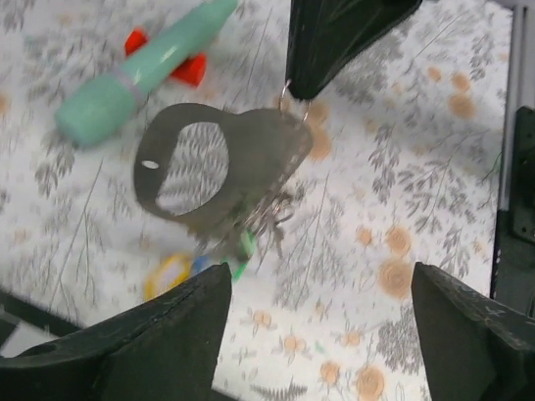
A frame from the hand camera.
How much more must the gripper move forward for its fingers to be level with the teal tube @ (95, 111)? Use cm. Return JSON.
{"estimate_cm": 22.6}
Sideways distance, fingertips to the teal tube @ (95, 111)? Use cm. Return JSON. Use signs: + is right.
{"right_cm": -19.8}
